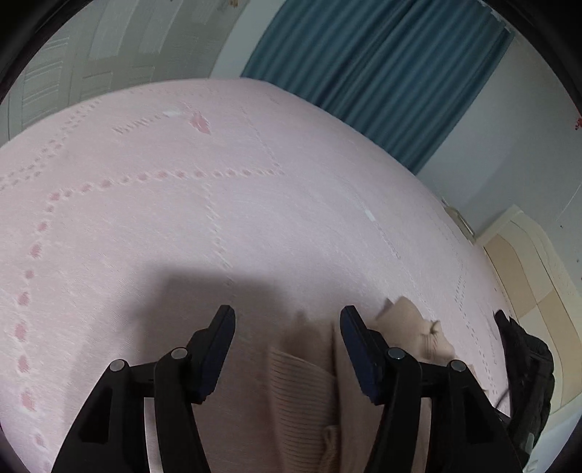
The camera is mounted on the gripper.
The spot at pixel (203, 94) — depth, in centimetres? 49.4cm
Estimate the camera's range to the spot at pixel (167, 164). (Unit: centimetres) 24.2cm
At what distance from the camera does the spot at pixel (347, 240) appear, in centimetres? 32.3cm
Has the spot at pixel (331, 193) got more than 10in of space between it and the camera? yes
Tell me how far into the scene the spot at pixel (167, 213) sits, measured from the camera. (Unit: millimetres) 197mm
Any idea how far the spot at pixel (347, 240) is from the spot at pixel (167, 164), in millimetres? 272mm
